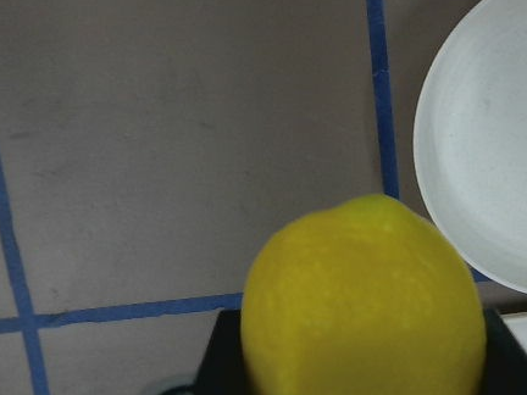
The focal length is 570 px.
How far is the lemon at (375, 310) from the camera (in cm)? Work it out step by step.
True size ≈ 6.0 cm
Endpoints: (243, 310), (481, 310)
Apparent size = 481 - 243 = 238 px
Depth = focal length · true size / apparent size = 570 · 6.0 / 238 = 14.4 cm
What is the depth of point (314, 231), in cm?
15.0
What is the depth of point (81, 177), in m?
0.345
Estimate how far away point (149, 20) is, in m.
0.330
